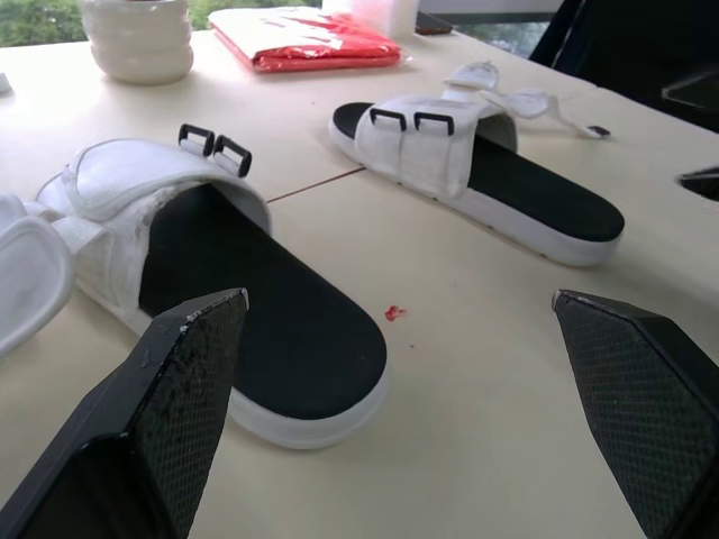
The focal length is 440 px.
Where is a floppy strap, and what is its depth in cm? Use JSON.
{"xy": [416, 139], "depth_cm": 32.9}
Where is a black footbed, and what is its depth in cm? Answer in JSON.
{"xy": [312, 353], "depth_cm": 19.9}
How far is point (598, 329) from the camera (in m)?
0.08
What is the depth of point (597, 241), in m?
0.30
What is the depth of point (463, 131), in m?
0.31
